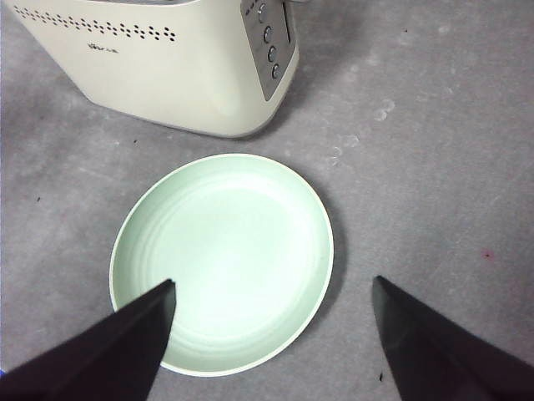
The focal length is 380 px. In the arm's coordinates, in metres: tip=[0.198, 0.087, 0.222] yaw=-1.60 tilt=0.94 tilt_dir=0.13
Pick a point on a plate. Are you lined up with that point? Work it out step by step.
Plate: pixel (221, 260)
Where the gripper would land if lowered vertically: (329, 372)
Error right in the picture ≈ -0.091 m
Error up in the picture ≈ 0.095 m
Picture right, in the arm's axes = (cos(yaw), sin(yaw)) = (cos(-1.60), sin(-1.60)) = (-0.029, -1.000)
Picture up, in the arm's axes = (-sin(yaw), cos(yaw)) = (1.000, -0.029)
Move = error right × picture right + error up × picture up = -0.091 × (-0.029, -1.000) + 0.095 × (1.000, -0.029) = (0.098, 0.088) m
Target = tip + move = (0.198, 0.087) + (0.098, 0.088) = (0.296, 0.175) m
Length of the move = √(0.098² + 0.088²) = 0.132 m
Lined up (within 0.02 m)? 0.132 ≥ 0.02, so no
